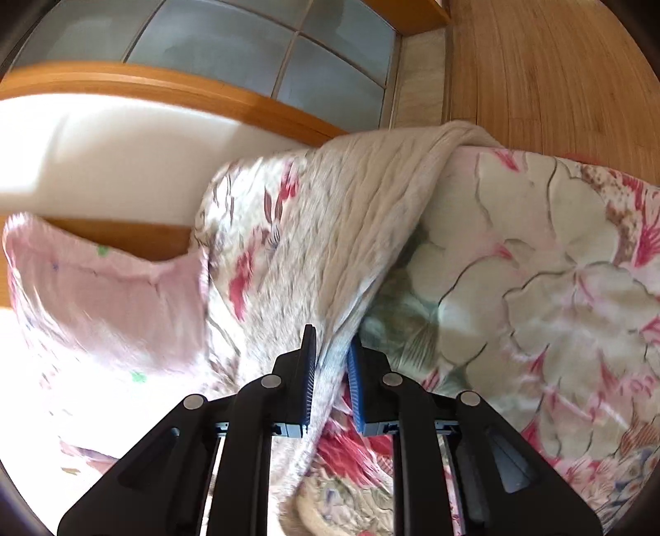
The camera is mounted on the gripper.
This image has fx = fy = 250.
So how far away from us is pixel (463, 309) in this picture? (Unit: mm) 88
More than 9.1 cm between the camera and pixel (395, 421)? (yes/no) No.
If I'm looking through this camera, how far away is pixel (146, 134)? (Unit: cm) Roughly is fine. 31
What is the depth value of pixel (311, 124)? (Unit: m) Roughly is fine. 0.47
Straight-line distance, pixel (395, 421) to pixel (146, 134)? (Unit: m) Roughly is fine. 0.49
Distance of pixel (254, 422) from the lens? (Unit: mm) 57
